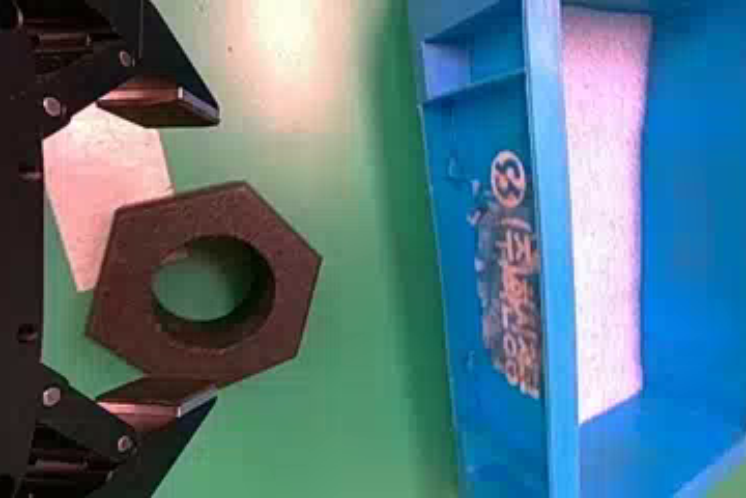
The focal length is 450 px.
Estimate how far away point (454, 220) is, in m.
0.288
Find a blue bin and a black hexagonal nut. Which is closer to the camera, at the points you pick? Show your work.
Blue bin: at (662, 447), depth: about 35.4 cm
Black hexagonal nut: at (222, 349), depth: about 19.6 cm
Comparison: 19.6 < 35.4
Answer: black hexagonal nut
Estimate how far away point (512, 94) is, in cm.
22.4
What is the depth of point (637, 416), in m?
0.392
